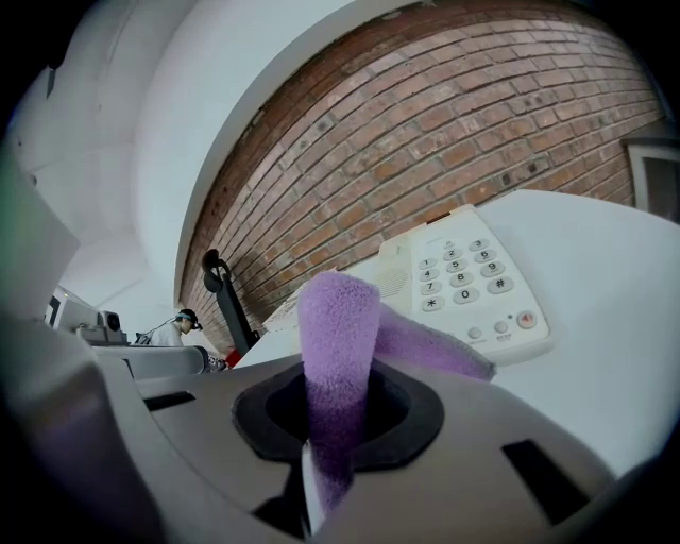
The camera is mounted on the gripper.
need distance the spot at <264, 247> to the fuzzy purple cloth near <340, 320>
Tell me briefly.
Somewhere around 73.4 centimeters.
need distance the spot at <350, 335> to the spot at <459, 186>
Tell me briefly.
Somewhere around 50.3 centimeters.
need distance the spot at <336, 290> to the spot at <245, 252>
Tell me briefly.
Somewhere around 85.1 centimeters.
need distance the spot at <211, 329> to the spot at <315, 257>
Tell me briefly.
Somewhere around 202.8 centimeters.
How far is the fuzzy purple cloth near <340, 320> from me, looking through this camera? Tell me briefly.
Its depth is about 6.9 centimeters.
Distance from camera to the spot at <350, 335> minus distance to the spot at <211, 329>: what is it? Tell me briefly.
About -158.5 centimeters.
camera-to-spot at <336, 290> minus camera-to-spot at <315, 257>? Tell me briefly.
Close to -54.6 centimeters.
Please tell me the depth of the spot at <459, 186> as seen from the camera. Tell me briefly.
Around 35.4 centimeters.
